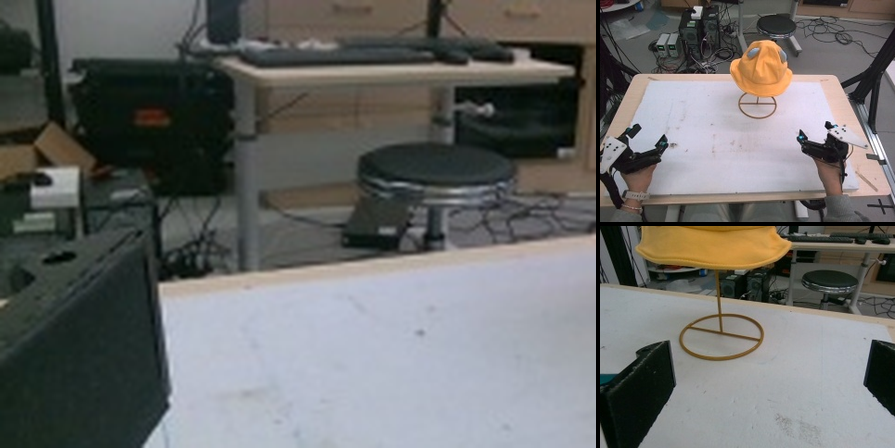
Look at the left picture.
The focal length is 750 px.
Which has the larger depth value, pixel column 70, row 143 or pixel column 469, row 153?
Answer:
pixel column 70, row 143
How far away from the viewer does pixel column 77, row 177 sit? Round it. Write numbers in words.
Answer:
one hundred seventy-four centimetres
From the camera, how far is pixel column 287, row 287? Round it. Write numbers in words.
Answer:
forty-nine centimetres
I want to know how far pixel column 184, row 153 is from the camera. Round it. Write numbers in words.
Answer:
two hundred eighty-one centimetres
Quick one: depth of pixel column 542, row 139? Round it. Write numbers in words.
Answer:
two hundred ninety centimetres
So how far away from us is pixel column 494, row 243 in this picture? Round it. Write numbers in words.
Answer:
two hundred forty-one centimetres
